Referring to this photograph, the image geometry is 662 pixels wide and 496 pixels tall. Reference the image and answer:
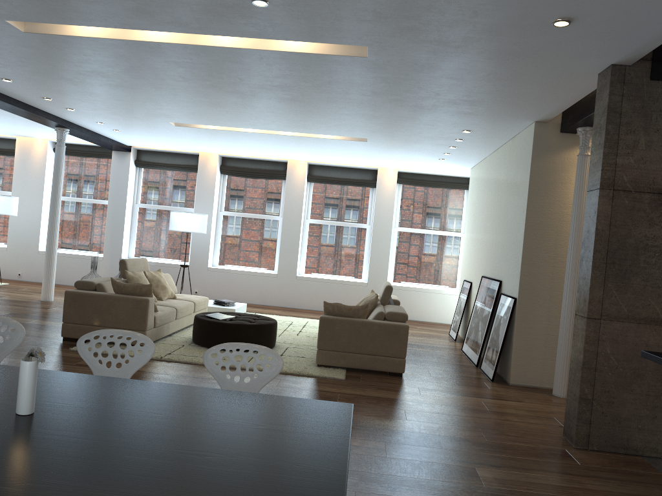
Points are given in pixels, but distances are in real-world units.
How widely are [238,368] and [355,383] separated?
3056mm

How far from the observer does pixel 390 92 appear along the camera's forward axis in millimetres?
5833

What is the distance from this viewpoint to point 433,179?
11779 millimetres

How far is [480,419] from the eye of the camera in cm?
502

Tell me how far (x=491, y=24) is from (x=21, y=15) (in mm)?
3637

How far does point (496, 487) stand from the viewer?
356cm

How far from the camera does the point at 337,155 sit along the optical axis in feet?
34.0

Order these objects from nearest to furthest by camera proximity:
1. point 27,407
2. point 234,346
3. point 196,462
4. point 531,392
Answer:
point 196,462
point 27,407
point 234,346
point 531,392

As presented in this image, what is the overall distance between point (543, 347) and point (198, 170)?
788 cm

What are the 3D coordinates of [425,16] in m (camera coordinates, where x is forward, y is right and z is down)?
(3.86, 0.63, -1.56)

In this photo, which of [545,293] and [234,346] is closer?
[234,346]

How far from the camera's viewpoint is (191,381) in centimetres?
538

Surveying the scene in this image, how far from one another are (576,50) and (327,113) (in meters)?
3.42

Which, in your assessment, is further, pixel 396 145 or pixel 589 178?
pixel 396 145

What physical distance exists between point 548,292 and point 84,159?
32.9 ft

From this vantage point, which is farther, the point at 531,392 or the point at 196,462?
the point at 531,392

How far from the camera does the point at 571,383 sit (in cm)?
464

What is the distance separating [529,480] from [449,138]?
516cm

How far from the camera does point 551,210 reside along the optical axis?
21.2 feet

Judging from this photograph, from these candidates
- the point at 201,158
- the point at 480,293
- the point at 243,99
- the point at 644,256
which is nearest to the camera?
the point at 644,256

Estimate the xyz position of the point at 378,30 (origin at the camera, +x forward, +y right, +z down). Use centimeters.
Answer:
(417, 35, -159)

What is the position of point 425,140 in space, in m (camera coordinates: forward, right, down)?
(8.19, 1.35, -1.54)

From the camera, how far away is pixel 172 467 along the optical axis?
1.66 meters
